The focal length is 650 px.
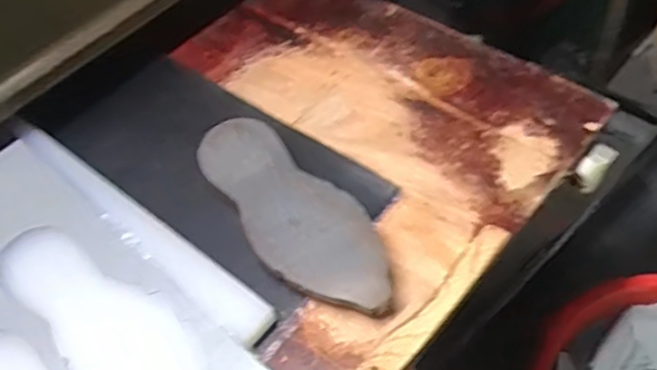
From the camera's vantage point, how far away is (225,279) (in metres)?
0.603

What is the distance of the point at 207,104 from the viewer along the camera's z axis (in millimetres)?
767

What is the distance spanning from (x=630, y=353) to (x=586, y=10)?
1210mm

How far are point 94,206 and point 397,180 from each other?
0.311m

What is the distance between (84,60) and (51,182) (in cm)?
13.8

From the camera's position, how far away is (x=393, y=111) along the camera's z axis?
2.437ft

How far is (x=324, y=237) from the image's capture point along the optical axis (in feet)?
2.012

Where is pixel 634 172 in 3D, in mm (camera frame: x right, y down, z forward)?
(577, -23, 1226)

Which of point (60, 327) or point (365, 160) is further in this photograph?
point (365, 160)

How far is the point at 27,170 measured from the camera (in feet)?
2.240

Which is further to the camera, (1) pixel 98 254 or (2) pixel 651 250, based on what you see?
(2) pixel 651 250

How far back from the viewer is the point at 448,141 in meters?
0.710

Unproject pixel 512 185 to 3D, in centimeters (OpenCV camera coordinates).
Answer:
(18.8, 0.0, 66.7)

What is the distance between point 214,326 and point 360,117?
0.295 m

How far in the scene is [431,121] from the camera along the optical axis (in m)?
0.729

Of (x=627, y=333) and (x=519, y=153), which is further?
(x=627, y=333)

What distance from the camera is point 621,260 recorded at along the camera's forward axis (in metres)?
1.117

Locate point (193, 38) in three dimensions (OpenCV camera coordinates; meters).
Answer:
(-0.171, -0.186, 0.826)

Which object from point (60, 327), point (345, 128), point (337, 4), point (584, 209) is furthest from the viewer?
point (584, 209)

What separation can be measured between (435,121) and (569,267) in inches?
21.05

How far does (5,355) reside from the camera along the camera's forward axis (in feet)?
1.862

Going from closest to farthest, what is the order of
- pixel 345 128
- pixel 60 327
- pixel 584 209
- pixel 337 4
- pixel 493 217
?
pixel 60 327
pixel 493 217
pixel 345 128
pixel 337 4
pixel 584 209

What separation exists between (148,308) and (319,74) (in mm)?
352
